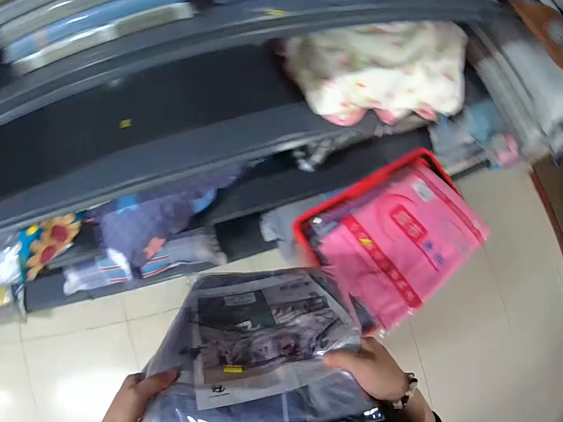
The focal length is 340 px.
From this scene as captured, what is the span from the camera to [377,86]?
25.37 inches

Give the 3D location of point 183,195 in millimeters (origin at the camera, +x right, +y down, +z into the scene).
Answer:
(-240, -37, 808)

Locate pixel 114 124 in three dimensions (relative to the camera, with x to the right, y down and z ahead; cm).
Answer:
(-35.7, -19.0, 65.0)

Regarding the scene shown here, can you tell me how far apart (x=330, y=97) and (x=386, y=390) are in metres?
0.538

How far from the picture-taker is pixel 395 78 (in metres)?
0.645

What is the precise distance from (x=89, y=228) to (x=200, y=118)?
41.2 cm

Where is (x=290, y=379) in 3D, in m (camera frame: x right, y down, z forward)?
(0.016, 0.184, 0.337)

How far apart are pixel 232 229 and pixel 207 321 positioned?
0.748 m

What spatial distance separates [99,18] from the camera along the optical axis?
312 millimetres

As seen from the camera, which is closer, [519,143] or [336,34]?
[336,34]

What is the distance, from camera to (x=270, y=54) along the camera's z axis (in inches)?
30.57

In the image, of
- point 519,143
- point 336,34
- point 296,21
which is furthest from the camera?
point 519,143

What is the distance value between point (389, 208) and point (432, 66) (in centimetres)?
34.5

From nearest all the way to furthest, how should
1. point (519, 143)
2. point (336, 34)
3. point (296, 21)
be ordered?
point (296, 21), point (336, 34), point (519, 143)

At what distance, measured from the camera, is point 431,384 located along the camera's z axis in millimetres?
1242

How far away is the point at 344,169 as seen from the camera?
1.097 m

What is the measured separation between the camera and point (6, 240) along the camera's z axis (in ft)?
2.411

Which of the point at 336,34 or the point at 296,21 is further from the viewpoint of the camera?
the point at 336,34

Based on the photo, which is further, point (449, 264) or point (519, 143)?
point (519, 143)

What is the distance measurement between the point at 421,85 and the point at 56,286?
136.4cm

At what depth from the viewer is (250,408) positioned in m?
0.309

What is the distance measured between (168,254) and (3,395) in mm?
1233

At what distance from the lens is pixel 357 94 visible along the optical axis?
654mm
